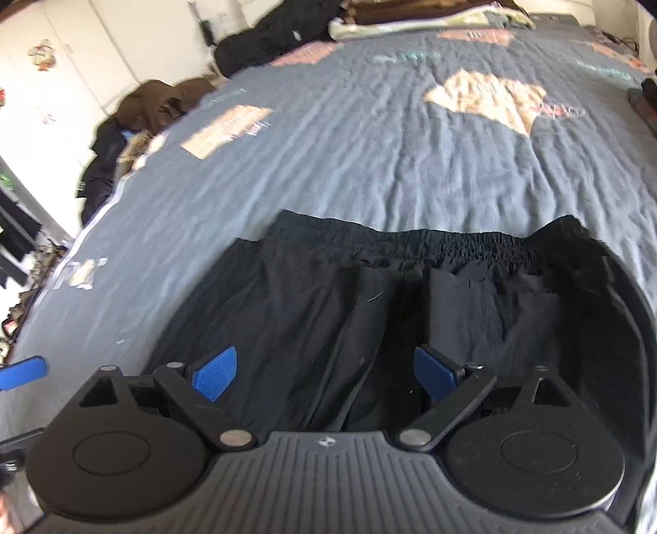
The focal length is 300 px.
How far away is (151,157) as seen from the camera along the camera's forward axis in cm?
67.5

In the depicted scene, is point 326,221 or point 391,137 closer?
point 326,221

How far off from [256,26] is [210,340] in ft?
4.027

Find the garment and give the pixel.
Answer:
[288,296]

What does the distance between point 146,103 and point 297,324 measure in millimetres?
1103

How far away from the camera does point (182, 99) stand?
814 millimetres

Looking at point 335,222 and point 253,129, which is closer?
point 335,222

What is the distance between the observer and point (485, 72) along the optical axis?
441 millimetres

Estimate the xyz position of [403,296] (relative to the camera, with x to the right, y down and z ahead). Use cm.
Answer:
(5.6, 1.5, 21.2)

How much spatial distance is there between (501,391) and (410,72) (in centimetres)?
64.2

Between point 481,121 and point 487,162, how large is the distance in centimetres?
10.4

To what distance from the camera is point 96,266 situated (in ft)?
1.417

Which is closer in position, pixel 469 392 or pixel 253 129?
pixel 469 392

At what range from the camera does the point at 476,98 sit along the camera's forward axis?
1.276 feet

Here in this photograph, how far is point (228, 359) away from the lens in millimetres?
113

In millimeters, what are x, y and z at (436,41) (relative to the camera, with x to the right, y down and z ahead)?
(311, -652, 625)

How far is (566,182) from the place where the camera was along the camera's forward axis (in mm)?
244

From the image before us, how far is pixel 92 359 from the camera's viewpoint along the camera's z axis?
304mm
